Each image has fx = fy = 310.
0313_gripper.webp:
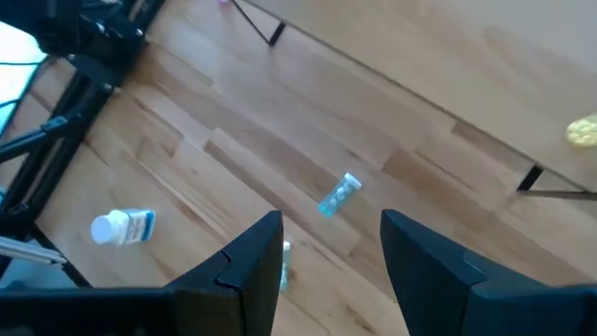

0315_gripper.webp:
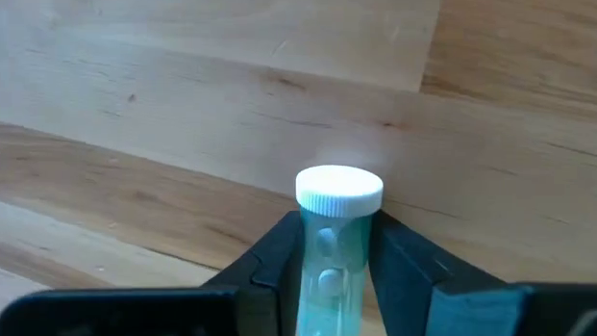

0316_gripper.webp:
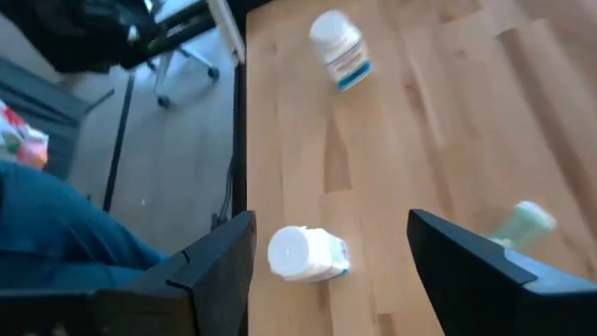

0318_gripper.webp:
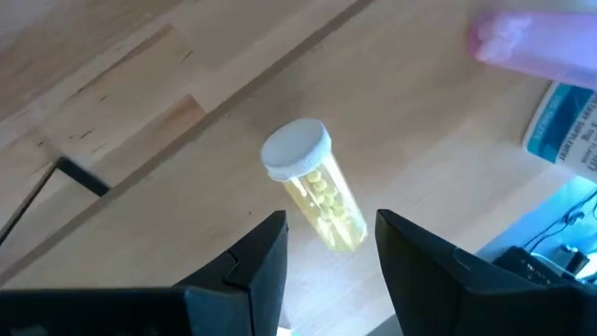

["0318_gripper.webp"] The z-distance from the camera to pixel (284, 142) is 11.4 cm.
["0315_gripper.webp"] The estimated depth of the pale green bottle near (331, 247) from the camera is 9.1 cm.
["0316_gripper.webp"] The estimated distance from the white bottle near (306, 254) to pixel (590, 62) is 30.7 cm.
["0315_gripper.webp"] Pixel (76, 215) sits 14.8 cm from the camera.
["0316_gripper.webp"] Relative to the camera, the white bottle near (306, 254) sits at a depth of 23.3 cm.
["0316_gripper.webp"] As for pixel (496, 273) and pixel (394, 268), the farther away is pixel (394, 268).
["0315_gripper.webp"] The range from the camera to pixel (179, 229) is 13.2 cm.
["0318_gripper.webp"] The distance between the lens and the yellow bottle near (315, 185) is 11.1 cm.
